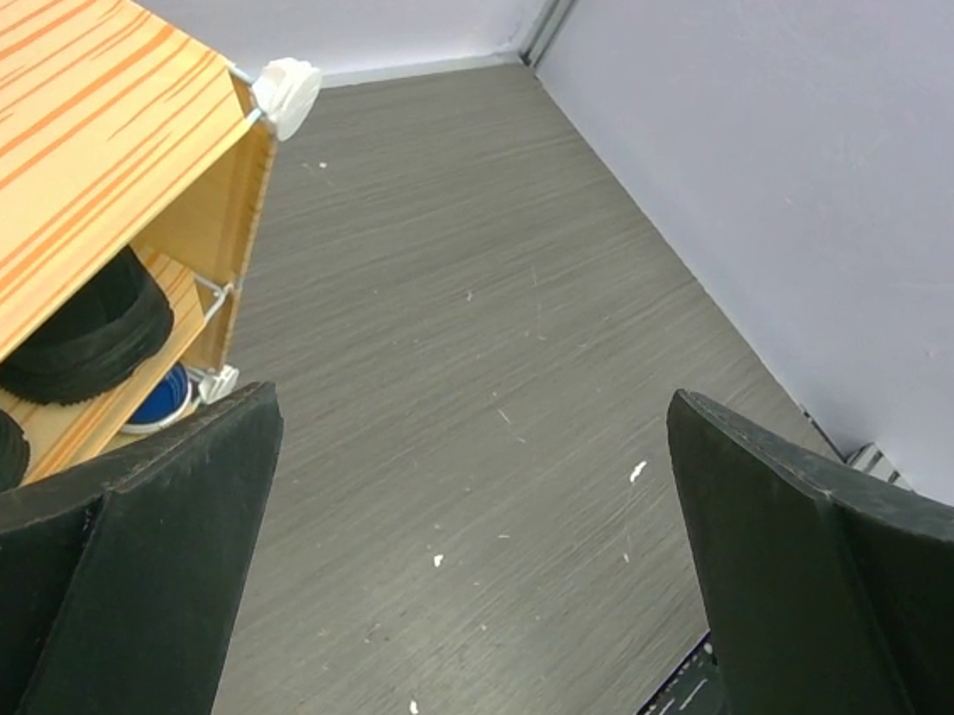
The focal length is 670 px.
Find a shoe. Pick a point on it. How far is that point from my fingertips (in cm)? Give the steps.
Where the fingertips would meet: pixel (472, 399), depth: about 14.9 cm
Shoe: pixel (88, 347), depth: about 31.6 cm
Forward = object depth - fingertip depth = 31.6 - 14.9 = 16.7 cm
Right of the fingertips: about -18.7 cm
Down from the fingertips: about -0.6 cm
Straight-line distance = sqrt(forward^2 + right^2 + down^2) = sqrt(16.7^2 + (-18.7)^2 + (-0.6)^2) = 25.1 cm
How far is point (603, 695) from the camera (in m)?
0.534
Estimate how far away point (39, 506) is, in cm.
7.8
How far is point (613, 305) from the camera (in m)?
0.782
